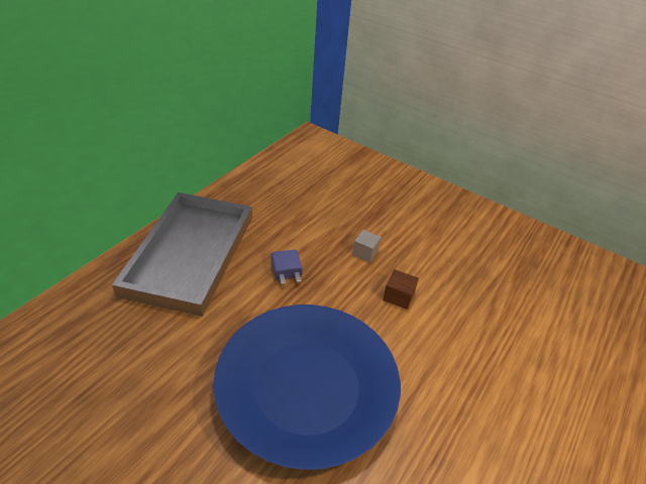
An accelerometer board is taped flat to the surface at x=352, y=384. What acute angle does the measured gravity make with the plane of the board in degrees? ~90°.
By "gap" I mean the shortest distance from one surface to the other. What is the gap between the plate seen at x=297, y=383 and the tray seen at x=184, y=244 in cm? ~6.4 centimeters.
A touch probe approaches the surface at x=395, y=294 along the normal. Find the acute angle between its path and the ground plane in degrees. ~1°.
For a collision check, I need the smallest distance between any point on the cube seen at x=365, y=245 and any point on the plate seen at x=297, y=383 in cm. ~12.4 centimeters.
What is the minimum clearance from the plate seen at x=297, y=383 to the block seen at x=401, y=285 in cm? ~6.7 centimeters.
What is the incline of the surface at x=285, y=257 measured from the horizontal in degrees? ~0°.
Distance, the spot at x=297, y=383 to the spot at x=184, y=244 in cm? ~28.2 centimeters.
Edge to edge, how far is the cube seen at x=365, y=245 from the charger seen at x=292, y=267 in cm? ~8.4 centimeters.
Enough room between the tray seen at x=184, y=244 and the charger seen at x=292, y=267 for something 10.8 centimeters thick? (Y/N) N.
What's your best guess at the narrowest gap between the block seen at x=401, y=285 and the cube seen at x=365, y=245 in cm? ~4.8 centimeters.
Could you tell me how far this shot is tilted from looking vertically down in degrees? ~47°.
